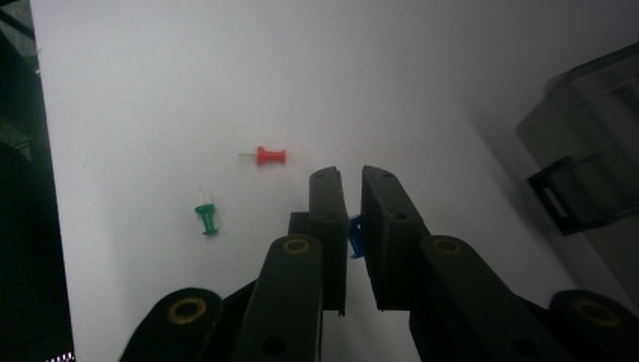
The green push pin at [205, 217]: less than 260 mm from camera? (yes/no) yes
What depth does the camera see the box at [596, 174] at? Approximately 109 mm.
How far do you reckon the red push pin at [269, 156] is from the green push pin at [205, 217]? ~41 mm
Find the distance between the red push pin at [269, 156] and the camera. That's 156 mm.
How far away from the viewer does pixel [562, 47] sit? Maybe 165 mm.
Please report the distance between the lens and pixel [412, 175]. It's about 150 mm away.
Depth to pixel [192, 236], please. It's 149 mm away.
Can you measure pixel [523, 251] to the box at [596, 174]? Roughly 42 mm in a straight line.
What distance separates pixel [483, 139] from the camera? Maybe 153 mm.
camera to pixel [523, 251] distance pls Estimated at 136 mm.
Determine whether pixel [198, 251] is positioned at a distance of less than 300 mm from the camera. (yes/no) yes
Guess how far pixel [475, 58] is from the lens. I'd estimate 167 mm.
